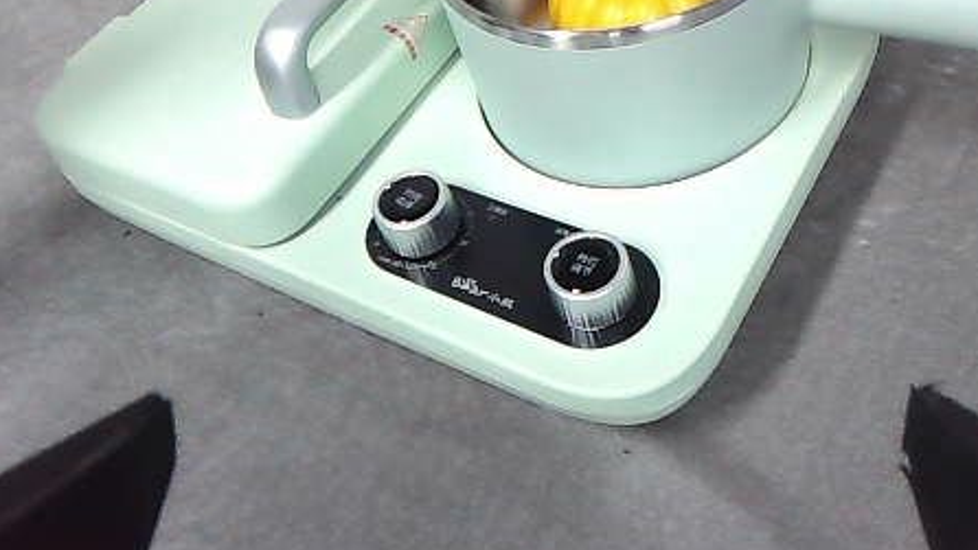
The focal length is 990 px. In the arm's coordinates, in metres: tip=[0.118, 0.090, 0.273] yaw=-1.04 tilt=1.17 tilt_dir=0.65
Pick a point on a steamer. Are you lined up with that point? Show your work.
Steamer: at (630, 104)
Going straight down, the gripper lands: below the picture
Error right in the picture ≈ -0.002 m
Error up in the picture ≈ 0.225 m
Picture right, in the arm's axes = (cos(yaw), sin(yaw)) = (cos(-1.04), sin(-1.04)) = (0.506, -0.862)
Picture up, in the arm's axes = (-sin(yaw), cos(yaw)) = (0.862, 0.506)
Move = error right × picture right + error up × picture up = -0.002 × (0.506, -0.862) + 0.225 × (0.862, 0.506) = (0.193, 0.116) m
Target = tip + move = (0.118, 0.090) + (0.193, 0.116) = (0.311, 0.206) m
Length of the move = √(0.193² + 0.116²) = 0.225 m
Lined up (within 0.02 m)? 0.225 ≥ 0.02, so no
